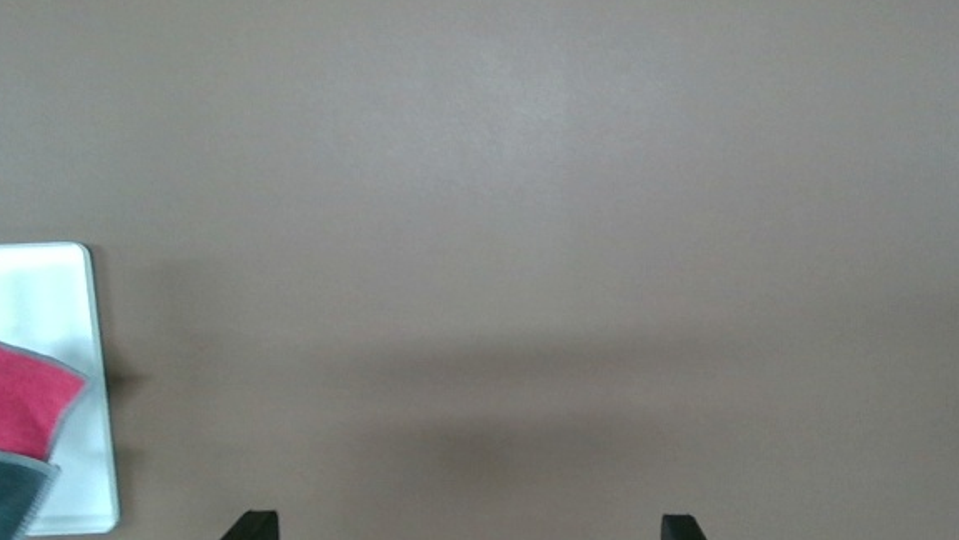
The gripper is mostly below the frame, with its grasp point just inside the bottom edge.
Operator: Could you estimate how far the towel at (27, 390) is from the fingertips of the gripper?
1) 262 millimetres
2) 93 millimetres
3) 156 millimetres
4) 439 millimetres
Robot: 4
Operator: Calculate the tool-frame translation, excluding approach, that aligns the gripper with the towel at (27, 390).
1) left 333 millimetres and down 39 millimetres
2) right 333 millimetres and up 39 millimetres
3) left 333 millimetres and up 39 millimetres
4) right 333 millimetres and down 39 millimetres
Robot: 1
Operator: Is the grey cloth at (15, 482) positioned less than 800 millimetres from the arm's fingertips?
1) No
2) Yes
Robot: 2
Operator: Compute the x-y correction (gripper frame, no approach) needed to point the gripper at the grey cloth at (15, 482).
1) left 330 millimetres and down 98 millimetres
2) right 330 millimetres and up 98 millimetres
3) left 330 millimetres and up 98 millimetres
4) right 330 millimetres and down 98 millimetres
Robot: 1
